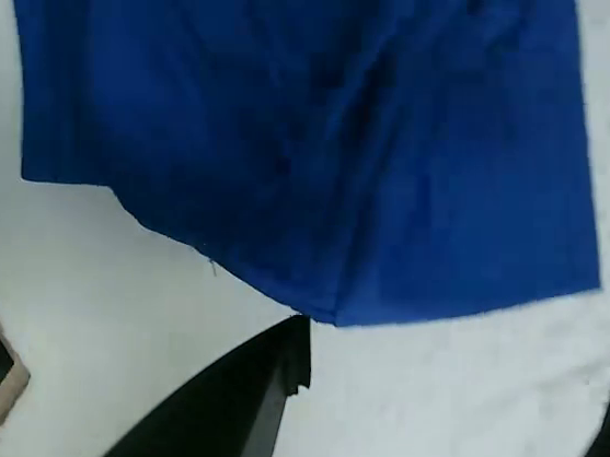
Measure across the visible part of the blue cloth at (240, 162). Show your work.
Actual span ≈ 20.3 cm
Edges: (23, 162), (587, 162)
Apparent span = 587 - 23 = 564 px
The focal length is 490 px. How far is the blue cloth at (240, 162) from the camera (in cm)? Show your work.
Depth = focal length × actual span / apparent span = 490 × 20.3 / 564 = 17.6 cm
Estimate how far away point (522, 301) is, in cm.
19.5
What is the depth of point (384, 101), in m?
0.173
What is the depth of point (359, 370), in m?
0.195
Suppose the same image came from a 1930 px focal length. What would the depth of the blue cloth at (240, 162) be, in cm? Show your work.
Depth = focal length × actual span / apparent span = 1930 × 20.3 / 564 = 69.5 cm
